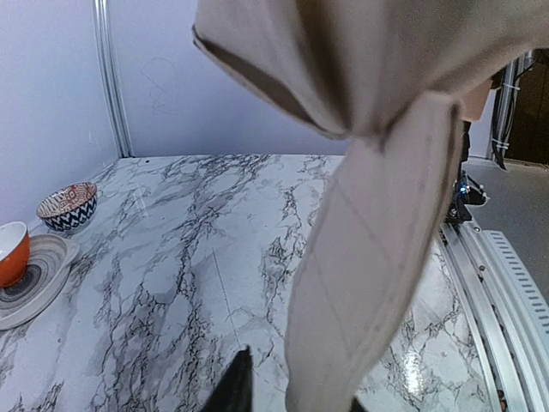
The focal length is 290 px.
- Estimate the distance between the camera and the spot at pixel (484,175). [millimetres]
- 521 millimetres
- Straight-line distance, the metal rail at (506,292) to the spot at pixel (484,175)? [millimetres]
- 361 millimetres
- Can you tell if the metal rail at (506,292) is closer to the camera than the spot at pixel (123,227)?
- yep
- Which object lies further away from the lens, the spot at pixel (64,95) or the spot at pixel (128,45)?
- the spot at pixel (128,45)
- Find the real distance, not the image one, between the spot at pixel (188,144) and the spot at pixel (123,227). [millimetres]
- 382 millimetres
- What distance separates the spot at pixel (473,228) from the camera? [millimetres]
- 368 millimetres
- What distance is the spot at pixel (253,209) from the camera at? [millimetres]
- 441 millimetres
